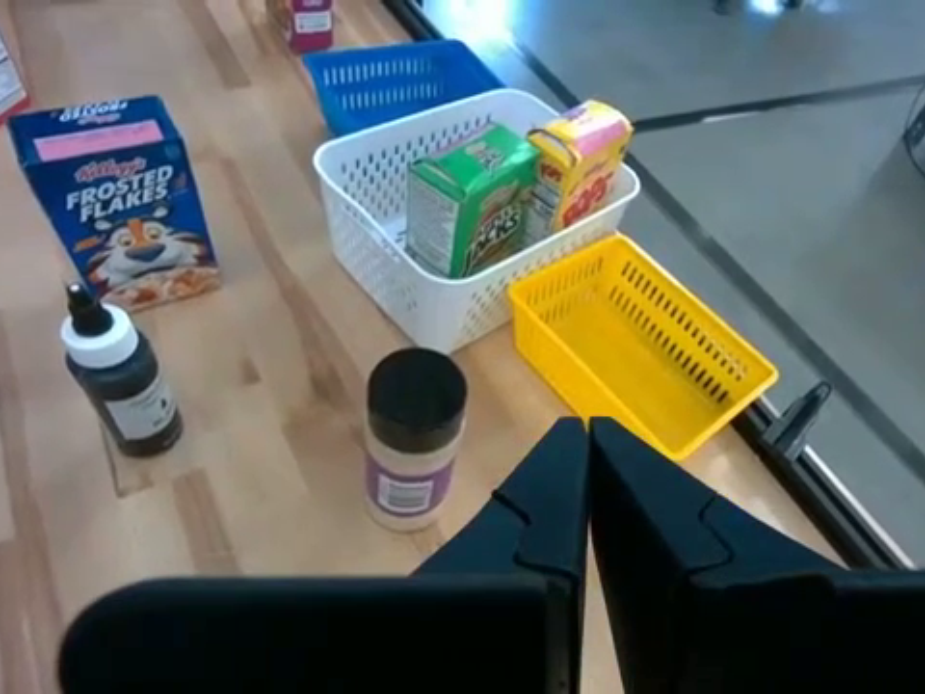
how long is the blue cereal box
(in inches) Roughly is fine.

5

